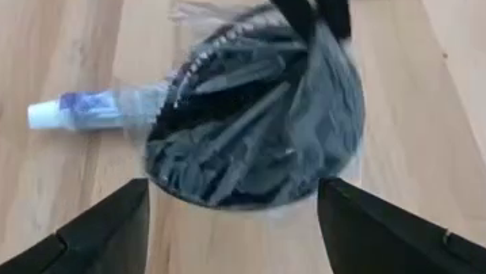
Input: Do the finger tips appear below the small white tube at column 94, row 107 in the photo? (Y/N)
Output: Y
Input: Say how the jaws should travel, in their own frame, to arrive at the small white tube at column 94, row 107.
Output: 69 millimetres left; 30 millimetres down; 156 millimetres forward
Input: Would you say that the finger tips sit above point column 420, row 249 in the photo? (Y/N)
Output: Y
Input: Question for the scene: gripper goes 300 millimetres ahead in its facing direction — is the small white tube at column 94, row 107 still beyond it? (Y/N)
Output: N
